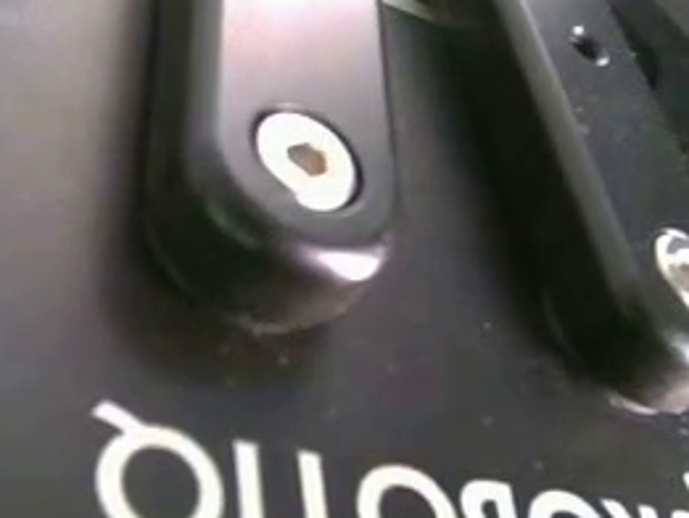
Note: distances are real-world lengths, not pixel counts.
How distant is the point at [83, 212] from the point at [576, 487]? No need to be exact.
Around 4 centimetres.

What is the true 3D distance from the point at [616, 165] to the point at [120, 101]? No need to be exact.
Around 4 centimetres.

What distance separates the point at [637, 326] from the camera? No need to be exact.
Around 8 centimetres.

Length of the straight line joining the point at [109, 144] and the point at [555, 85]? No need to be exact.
Around 4 centimetres.

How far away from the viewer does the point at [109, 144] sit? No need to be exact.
Around 8 centimetres.

